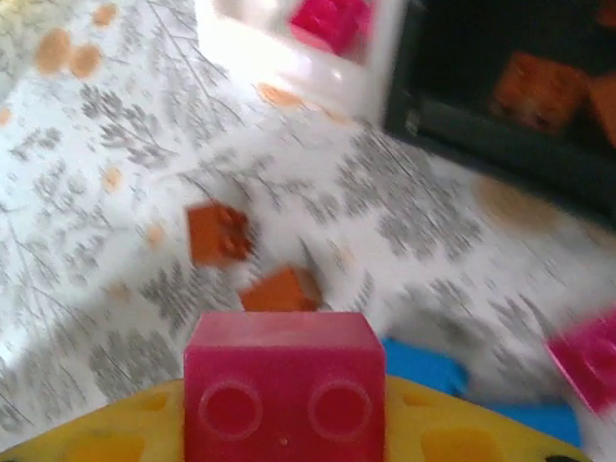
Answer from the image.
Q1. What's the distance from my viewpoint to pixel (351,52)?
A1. I'd say 27.5 cm.

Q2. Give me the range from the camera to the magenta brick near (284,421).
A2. The magenta brick near (284,421) sits about 7.3 cm away.

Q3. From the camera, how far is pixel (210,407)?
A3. Estimated at 7.2 cm.

